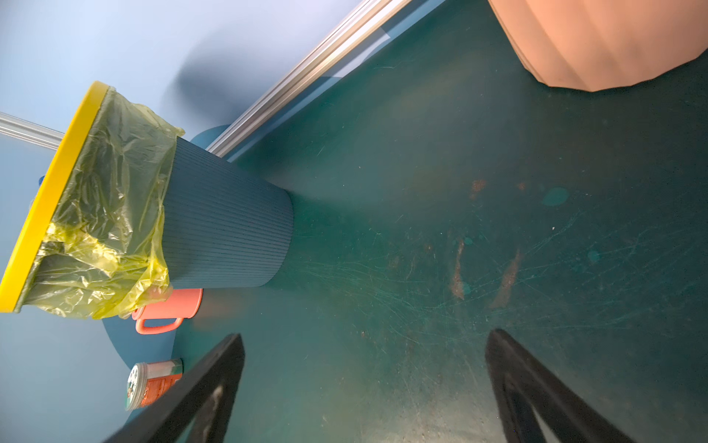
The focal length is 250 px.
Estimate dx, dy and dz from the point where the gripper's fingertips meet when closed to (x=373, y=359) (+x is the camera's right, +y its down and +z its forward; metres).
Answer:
(0.023, 0.125, 0.205)

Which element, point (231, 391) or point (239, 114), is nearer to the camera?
point (231, 391)

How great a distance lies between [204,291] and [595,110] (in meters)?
0.795

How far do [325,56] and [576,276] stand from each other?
417 mm

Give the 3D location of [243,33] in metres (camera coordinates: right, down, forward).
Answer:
(-0.193, -0.273, 0.426)

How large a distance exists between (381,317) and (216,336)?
434mm

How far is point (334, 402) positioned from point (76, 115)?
1.367ft

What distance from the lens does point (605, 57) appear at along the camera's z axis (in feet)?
0.604

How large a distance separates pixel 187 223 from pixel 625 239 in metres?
0.453

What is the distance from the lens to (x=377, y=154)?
38.6 centimetres

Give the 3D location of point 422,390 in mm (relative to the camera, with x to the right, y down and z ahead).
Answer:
(69, 181, 256)

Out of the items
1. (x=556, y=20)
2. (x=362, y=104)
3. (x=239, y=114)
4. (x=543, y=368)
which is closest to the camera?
(x=543, y=368)

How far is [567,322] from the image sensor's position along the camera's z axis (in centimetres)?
20.2

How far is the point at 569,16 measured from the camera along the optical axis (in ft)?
0.533

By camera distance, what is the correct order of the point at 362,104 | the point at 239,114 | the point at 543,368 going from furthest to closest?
the point at 239,114 > the point at 362,104 > the point at 543,368

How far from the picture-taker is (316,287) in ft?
1.287

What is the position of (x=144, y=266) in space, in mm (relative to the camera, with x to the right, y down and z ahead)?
(-244, 68, 286)

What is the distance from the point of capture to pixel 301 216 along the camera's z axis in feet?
1.522

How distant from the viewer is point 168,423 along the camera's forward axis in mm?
62

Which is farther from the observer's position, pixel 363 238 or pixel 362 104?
pixel 362 104

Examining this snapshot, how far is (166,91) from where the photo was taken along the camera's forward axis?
52.6 cm

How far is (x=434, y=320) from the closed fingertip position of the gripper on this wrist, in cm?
20.5

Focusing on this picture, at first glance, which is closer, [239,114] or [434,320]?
[434,320]

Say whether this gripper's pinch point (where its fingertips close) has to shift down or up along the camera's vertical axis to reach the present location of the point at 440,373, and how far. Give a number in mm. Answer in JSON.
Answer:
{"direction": "down", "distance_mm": 110}

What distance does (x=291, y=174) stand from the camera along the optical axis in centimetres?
52.6

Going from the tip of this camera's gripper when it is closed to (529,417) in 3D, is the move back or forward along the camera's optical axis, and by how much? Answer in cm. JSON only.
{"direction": "back", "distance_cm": 1.8}

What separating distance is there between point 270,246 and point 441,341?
0.303 m
